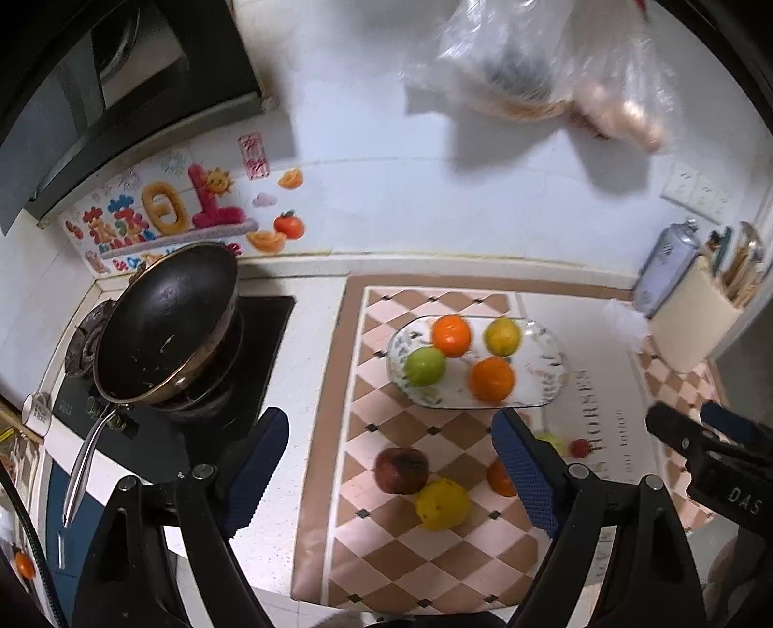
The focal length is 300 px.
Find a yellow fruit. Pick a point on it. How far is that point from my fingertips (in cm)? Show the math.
Where the fingertips would meet: pixel (388, 405), depth: about 13.1 cm
Yellow fruit: pixel (503, 336), depth: about 40.2 cm
Forward = object depth - fingertip depth = 40.2 - 13.1 = 27.1 cm
Right of the fingertips: about 16.3 cm
Down from the fingertips: about -2.3 cm
Straight-line distance = sqrt(forward^2 + right^2 + down^2) = sqrt(27.1^2 + 16.3^2 + (-2.3)^2) = 31.7 cm
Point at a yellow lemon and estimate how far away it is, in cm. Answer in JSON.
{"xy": [442, 504], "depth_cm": 27.0}
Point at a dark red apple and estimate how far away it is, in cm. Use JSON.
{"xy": [401, 470], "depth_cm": 29.6}
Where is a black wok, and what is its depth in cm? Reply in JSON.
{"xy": [164, 324], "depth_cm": 42.7}
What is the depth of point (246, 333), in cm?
48.9
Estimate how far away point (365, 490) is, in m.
0.333
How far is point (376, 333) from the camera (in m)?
0.482
